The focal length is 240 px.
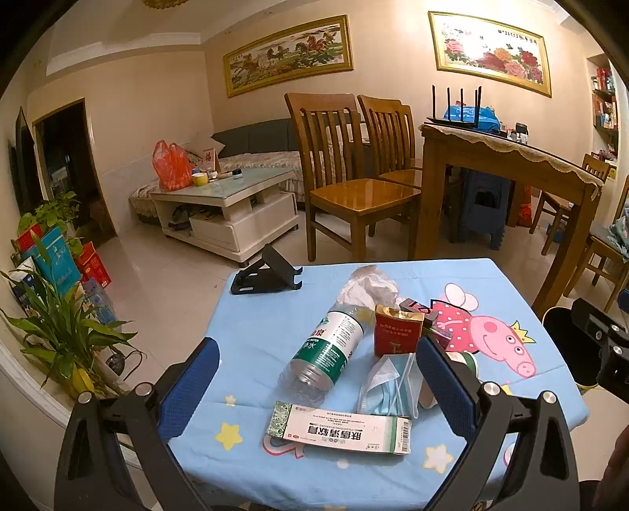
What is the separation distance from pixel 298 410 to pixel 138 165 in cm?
328.1

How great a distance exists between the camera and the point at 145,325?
3.387 feet

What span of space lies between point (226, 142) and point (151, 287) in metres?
2.393

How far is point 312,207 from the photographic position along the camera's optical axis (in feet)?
3.832

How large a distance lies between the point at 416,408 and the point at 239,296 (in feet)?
1.223

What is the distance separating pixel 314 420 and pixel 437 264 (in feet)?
1.339

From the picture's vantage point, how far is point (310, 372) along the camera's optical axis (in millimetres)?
255

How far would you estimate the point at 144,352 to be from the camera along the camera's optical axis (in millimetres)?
889

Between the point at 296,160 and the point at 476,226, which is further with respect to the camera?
the point at 296,160

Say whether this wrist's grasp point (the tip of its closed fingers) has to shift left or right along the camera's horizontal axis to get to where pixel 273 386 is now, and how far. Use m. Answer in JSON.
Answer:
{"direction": "left", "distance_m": 0.058}

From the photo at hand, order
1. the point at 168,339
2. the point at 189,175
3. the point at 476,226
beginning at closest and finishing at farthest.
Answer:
the point at 168,339, the point at 476,226, the point at 189,175

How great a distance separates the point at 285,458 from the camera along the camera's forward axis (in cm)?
21.5

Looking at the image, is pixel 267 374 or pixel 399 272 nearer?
pixel 267 374

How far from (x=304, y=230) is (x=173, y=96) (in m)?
2.827

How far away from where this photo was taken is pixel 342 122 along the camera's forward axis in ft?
3.556

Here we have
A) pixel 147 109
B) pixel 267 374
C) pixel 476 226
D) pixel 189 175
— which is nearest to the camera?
pixel 267 374

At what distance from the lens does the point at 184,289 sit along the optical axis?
1.259 meters

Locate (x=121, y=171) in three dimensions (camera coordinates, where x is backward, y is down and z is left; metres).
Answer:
(-2.020, -1.202, 2.355)

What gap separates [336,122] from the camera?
110.2cm

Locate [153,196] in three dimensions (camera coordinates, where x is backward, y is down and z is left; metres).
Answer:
(-1.673, -0.646, 1.411)

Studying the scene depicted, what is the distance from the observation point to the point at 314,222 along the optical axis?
3.895 feet

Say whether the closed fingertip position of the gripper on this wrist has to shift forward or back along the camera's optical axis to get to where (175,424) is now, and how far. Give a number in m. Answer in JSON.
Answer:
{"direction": "back", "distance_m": 0.068}

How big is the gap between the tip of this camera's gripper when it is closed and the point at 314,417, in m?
0.169

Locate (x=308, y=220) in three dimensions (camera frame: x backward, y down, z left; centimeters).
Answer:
(-122.0, -25.7, 4.2)

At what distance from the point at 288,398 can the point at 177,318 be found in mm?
1035

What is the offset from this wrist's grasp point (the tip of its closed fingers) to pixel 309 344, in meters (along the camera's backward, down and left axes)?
(-0.155, 0.055, 0.008)

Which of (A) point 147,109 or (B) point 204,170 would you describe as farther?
(A) point 147,109
